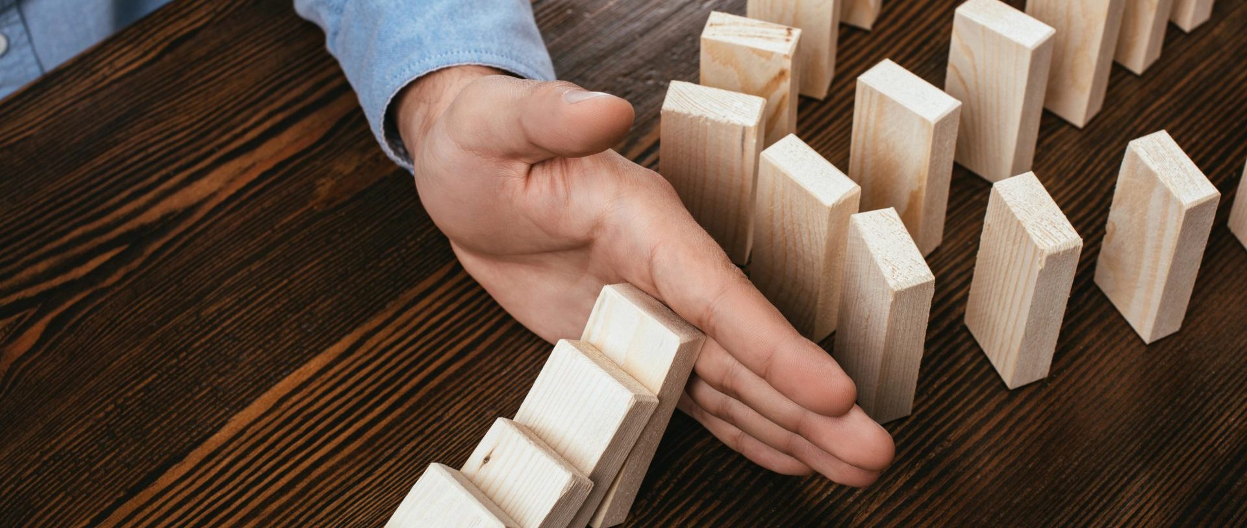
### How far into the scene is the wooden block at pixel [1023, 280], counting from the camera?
53.9 cm

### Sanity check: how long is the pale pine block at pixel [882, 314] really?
7.3 cm

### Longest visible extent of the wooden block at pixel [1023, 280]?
7.7 cm

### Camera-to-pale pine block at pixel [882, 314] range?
52.5 cm

